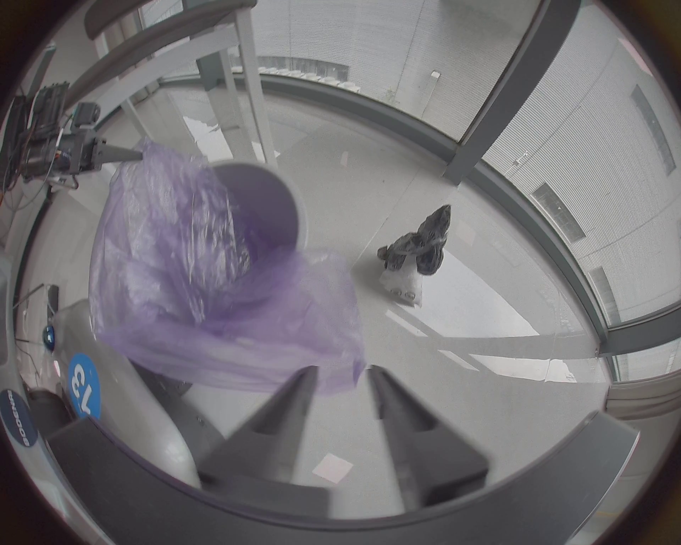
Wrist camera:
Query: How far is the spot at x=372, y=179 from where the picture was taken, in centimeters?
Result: 49.6 cm.
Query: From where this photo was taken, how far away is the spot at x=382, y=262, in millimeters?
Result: 423 mm.
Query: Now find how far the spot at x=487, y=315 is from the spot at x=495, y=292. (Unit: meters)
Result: 0.077 m.
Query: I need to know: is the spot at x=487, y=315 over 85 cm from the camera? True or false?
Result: False.
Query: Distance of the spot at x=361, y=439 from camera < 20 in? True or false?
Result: True.
